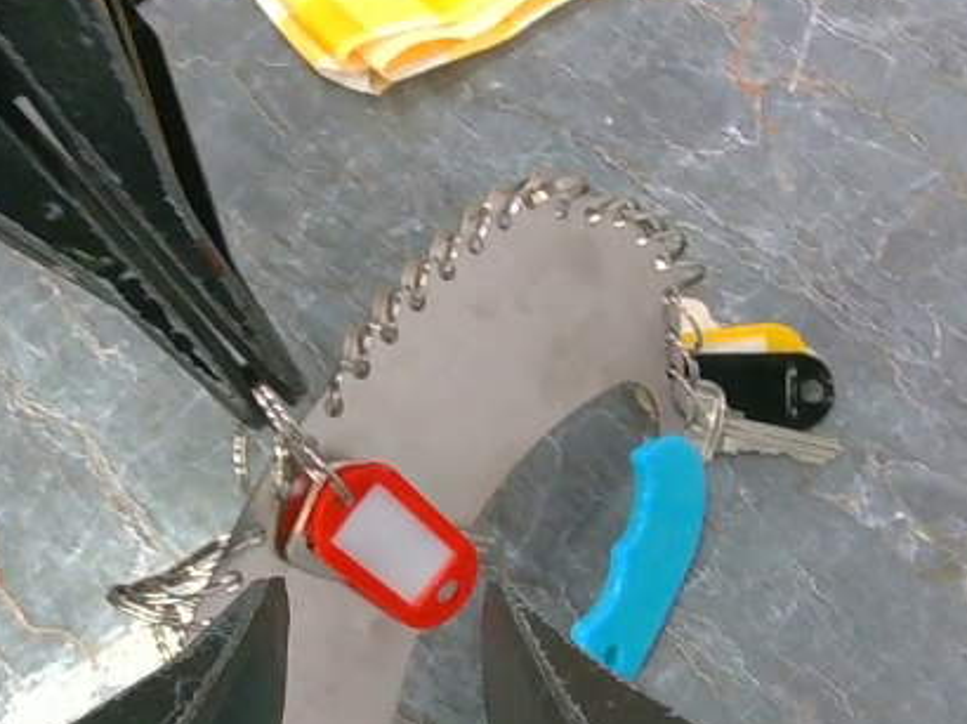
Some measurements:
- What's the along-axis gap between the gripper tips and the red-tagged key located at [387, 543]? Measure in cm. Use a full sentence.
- For the fingertips to be even with the red-tagged key located at [387, 543], the arm must advance 2.5 cm.
